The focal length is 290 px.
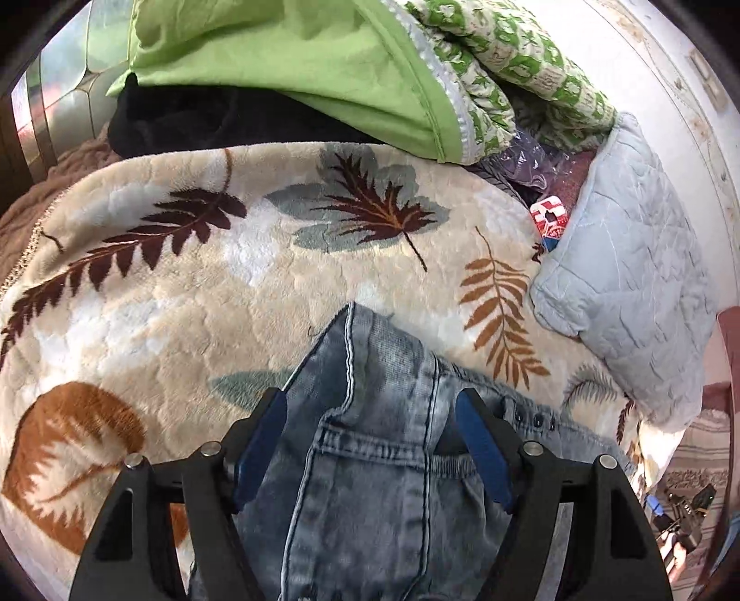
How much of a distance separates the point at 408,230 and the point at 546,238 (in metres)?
0.284

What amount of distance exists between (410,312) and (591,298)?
0.246m

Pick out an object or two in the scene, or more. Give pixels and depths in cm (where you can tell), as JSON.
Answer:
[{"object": "green quilt", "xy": [296, 65]}, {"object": "cream leaf-print blanket", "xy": [194, 287], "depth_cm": 15.0}]

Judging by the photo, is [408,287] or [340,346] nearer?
[340,346]

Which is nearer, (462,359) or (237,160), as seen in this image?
(237,160)

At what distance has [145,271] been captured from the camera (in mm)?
136

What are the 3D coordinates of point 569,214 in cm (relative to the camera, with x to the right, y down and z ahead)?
(31.3, -16.3, 34.1)

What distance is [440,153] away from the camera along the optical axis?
9.64 inches

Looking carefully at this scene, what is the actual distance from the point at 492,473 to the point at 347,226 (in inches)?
7.76

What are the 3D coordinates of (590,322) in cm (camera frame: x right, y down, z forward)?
(28.4, 0.6, 28.3)

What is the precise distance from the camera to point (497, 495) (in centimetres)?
6.7

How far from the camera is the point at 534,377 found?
25.4cm

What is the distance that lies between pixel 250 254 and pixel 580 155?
1.757 ft

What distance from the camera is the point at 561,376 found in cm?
28.3

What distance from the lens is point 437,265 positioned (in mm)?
245

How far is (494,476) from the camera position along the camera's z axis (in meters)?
0.073

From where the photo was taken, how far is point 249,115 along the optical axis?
159 mm
